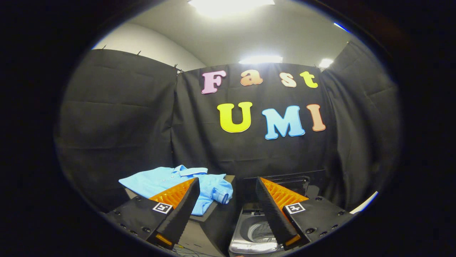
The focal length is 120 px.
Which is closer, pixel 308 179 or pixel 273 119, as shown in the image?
pixel 308 179

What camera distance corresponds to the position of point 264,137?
0.958 metres

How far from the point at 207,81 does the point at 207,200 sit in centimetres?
125.4

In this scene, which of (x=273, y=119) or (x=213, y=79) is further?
(x=213, y=79)

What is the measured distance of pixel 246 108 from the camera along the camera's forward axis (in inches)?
41.01

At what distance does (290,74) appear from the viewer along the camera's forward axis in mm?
997

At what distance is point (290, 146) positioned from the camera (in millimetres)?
891

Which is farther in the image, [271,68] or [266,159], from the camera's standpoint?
[271,68]

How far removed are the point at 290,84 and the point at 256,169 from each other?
1.007 m

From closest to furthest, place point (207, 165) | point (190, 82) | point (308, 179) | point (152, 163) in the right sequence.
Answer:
point (308, 179)
point (152, 163)
point (207, 165)
point (190, 82)

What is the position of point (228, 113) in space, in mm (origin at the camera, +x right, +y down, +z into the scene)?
(-25, -205, 1068)

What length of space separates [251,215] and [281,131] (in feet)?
2.511

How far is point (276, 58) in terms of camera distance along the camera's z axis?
2095mm

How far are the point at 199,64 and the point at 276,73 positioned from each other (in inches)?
87.73

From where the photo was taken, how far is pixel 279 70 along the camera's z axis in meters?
1.026

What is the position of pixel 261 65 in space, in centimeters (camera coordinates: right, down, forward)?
(34.0, -88.0, 108.1)

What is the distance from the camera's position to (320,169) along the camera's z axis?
811 millimetres

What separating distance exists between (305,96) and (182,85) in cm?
131.7

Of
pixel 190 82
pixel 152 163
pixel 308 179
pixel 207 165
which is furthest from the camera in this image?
pixel 190 82

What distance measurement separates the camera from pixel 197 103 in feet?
3.598

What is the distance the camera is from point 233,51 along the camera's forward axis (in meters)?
2.067

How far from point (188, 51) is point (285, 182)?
10.209 ft

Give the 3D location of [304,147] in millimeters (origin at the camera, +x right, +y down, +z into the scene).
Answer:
(638, 140, 860)
